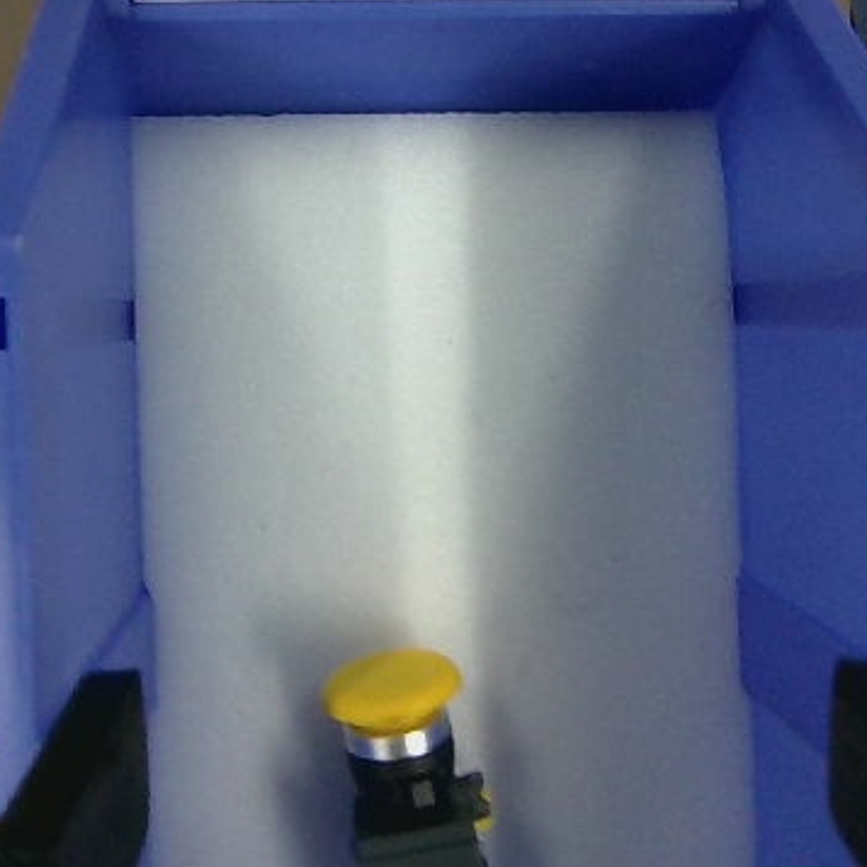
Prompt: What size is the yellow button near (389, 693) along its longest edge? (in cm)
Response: 3.7

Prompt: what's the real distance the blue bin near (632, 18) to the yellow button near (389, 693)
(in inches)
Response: 7.5

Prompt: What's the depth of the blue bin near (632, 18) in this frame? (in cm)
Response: 29.8

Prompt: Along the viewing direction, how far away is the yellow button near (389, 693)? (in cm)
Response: 30.4

